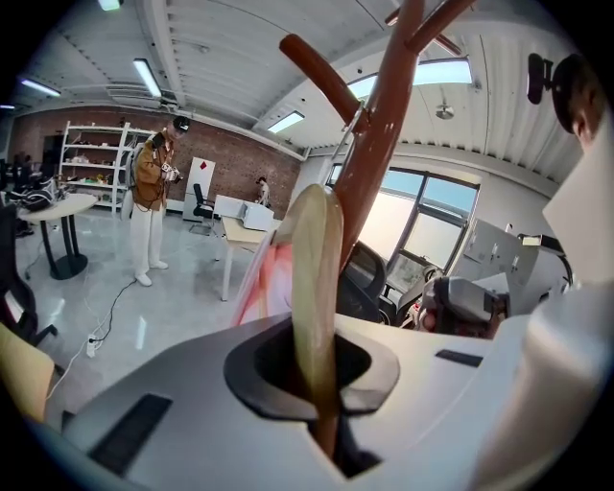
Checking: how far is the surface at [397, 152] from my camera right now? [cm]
212.1 cm

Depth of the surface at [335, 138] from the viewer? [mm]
3047 mm

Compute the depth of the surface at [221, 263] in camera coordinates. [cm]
206.6 cm

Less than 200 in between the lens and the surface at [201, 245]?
Yep

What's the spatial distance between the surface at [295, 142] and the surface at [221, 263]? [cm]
397.7 cm

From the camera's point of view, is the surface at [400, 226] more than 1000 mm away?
Yep

